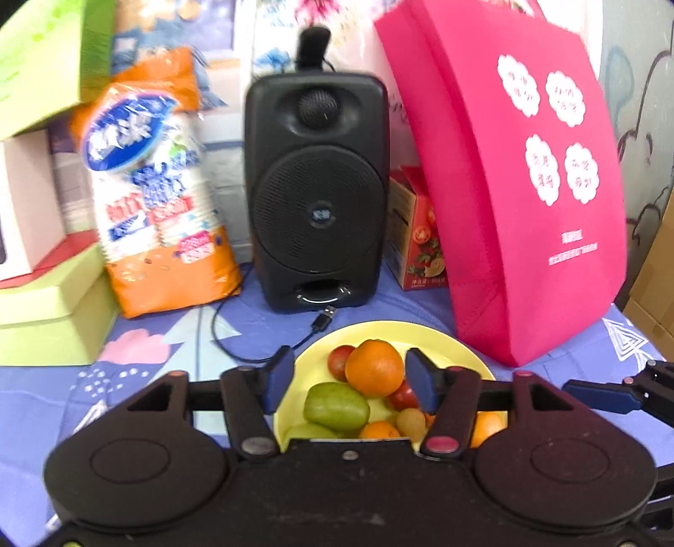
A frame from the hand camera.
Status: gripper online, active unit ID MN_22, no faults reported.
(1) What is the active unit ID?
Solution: The active unit ID is MN_22.
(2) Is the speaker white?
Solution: No, the speaker is black.
(3) How long would a straight line from the top orange @ (374,368) to the dark red fruit @ (340,360) be?
Solution: Around 1.6 inches.
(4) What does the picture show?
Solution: A black gripper faces a table with a yellow plate of fruit, a black speaker, a pink bag, an orange and white package and some boxes.
(5) What is the true 3D distance from point (99,316) to point (439,145)?
Solution: The distance is about 14.8 inches.
(6) How far is point (381,253) away from the green fruit @ (335,406)?
Solution: approx 6.3 inches
(7) Tell me how far into the scene the top orange @ (374,368) sits, measured from the camera.
Solution: Roughly 8.3 inches.
